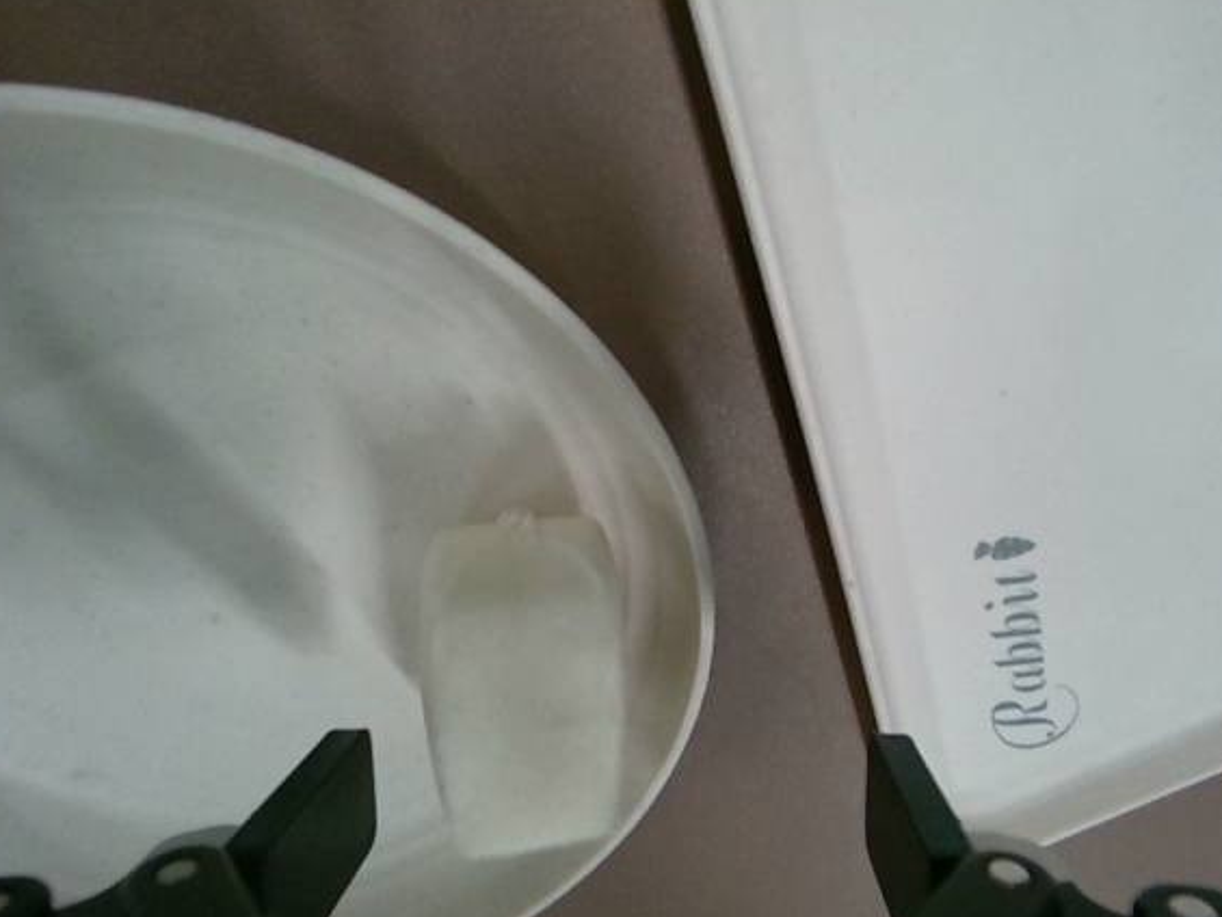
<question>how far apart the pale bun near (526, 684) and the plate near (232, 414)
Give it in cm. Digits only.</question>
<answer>7.4</answer>
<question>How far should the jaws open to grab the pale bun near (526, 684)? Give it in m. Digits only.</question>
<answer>0.039</answer>
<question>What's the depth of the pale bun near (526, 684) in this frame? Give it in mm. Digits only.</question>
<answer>156</answer>
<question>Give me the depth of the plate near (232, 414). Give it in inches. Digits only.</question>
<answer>6.1</answer>
